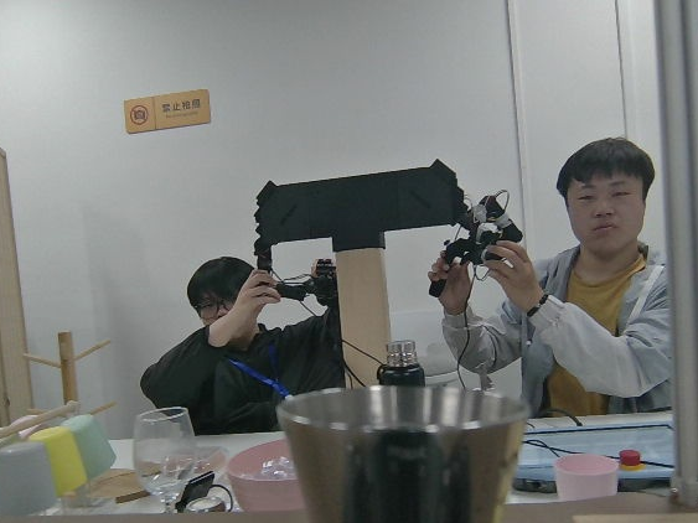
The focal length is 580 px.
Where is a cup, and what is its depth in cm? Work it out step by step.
Location: (587, 476)
Edge pixels: (556, 478), (616, 472)
Apparent span = sqrt((616 - 556)**2 + (478 - 472)**2) = 60 px
Actual span ~ 6.9 cm
Depth = focal length * actual span / apparent span = 580 * 6.9 / 60 = 66.7 cm
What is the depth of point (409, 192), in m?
1.16
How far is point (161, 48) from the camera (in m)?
2.55
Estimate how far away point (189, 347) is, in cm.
139.5
